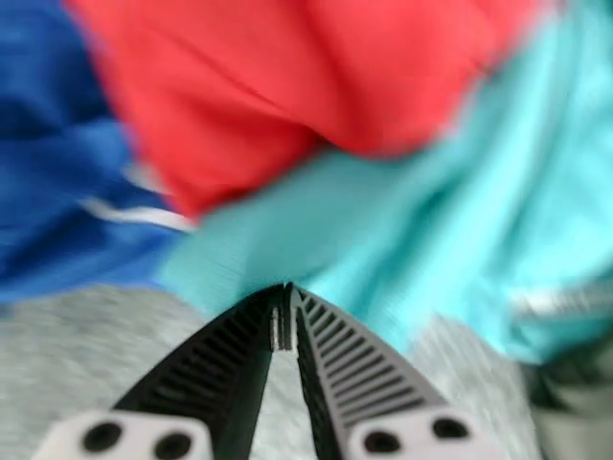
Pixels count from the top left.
(1) dist the spot at 99,44 to the teal shirt at 431,220?
A. 9.6 cm B. 6.7 cm
Solution: A
(2) Is the spot at 106,132 nearer than 20 cm to the camera or not?
A. Yes B. No
Solution: A
(3) Guess how far the teal shirt at 431,220 is from the lens.
A. 12.5 cm B. 125.1 cm C. 58.0 cm D. 26.9 cm
Solution: A
(4) Is it the spot at 52,331 or the spot at 99,44 that's closer to the camera?
A. the spot at 52,331 B. the spot at 99,44
Solution: B
(5) Which has the lower depth value, the spot at 65,183 or the spot at 505,287?
A. the spot at 65,183 B. the spot at 505,287
Solution: A
(6) Check whether the distance from the camera to the spot at 522,356 exceeds 7 cm.
A. Yes B. No
Solution: A
(7) What distance separates the spot at 518,406 from the camera?
A. 37.9 cm B. 17.3 cm
Solution: B
(8) Could you work out the distance between the spot at 522,356 and the spot at 65,183?
A. 10.3 cm B. 15.7 cm
Solution: B
